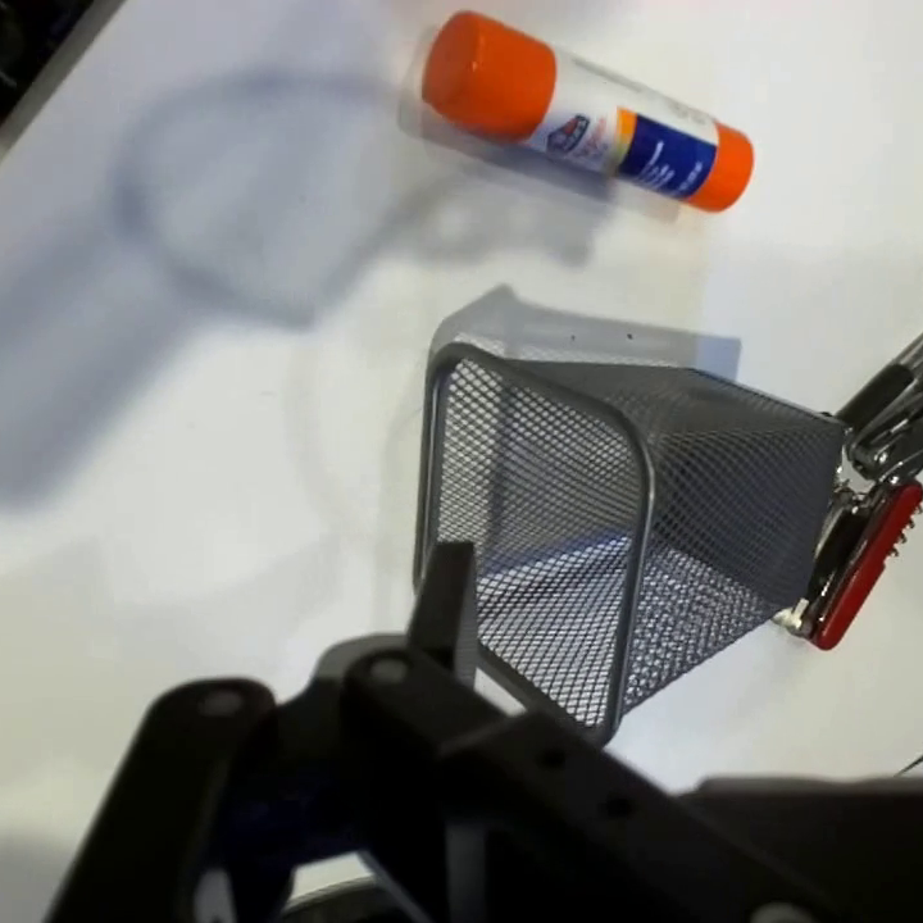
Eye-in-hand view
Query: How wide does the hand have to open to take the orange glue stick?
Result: 2.7cm.
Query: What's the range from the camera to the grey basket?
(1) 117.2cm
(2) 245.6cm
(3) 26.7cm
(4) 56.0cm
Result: (3) 26.7cm
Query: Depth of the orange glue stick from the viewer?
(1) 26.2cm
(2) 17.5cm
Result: (1) 26.2cm
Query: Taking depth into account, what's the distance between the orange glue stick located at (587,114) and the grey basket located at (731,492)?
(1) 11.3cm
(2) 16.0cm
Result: (1) 11.3cm
